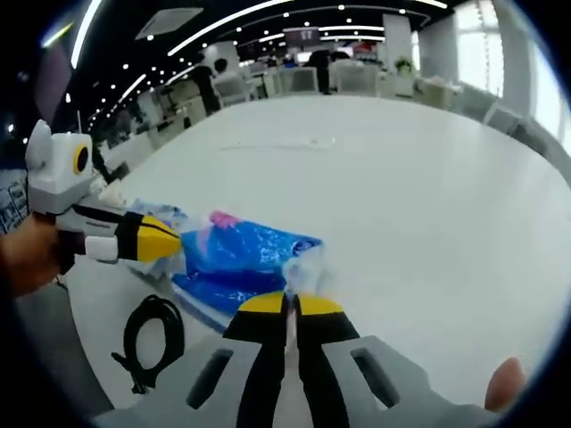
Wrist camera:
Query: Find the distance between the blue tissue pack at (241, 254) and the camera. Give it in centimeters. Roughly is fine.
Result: Approx. 15 centimeters
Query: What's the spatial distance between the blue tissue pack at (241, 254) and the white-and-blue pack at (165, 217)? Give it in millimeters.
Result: Approx. 214 millimeters
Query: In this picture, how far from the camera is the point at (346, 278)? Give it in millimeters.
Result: Approx. 166 millimeters
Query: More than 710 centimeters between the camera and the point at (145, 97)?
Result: Nope
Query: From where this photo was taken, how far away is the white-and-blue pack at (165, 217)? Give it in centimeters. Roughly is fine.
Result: Approx. 28 centimeters
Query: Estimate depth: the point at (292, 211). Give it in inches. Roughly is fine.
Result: Approx. 10 inches
